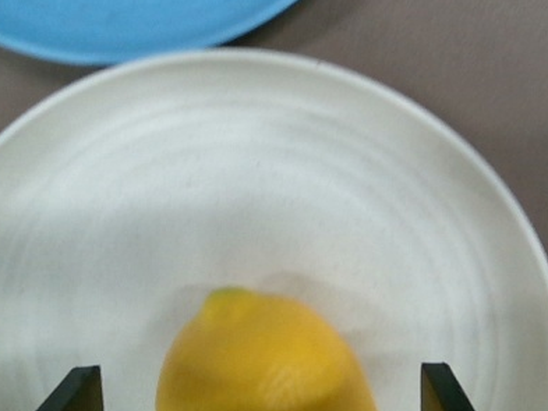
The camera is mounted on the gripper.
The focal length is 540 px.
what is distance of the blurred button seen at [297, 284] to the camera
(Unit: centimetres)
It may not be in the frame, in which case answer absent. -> absent
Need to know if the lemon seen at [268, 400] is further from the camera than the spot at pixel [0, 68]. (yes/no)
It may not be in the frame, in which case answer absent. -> no
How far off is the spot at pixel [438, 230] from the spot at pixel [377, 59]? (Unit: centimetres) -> Close to 6.5cm.
